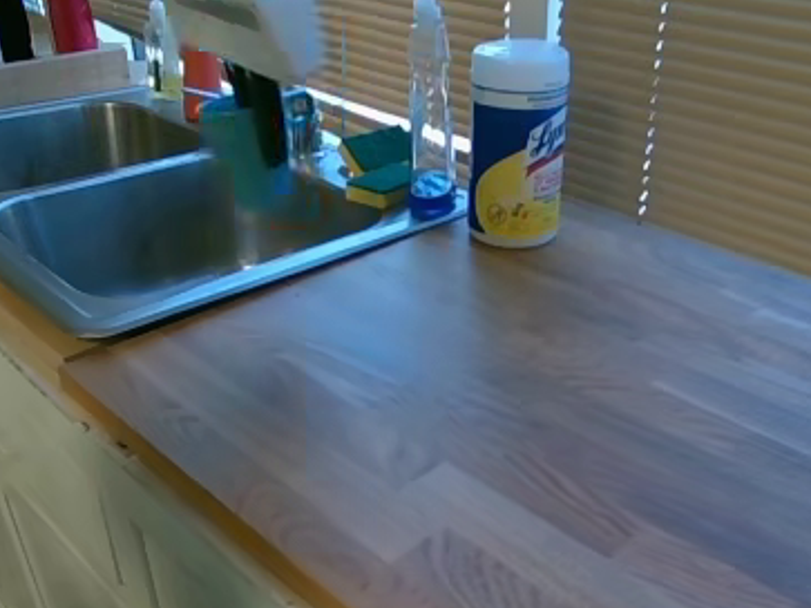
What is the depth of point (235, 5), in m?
0.697
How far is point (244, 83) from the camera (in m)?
0.766
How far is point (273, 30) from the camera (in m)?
0.659
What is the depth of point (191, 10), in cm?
75.7
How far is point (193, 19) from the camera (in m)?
0.762
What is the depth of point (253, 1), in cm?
65.3
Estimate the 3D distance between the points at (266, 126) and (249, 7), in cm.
11.7
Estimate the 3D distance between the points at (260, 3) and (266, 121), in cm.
13.9
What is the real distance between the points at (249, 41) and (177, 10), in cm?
12.0
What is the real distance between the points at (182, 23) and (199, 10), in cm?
4.8
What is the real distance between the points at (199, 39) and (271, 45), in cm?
12.8
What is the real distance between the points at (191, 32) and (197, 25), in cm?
2.0
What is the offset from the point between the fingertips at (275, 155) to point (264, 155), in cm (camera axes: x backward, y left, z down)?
0.7, 0.9, 0.2
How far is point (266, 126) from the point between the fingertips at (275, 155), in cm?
4.0
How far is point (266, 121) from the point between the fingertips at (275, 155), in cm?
4.4
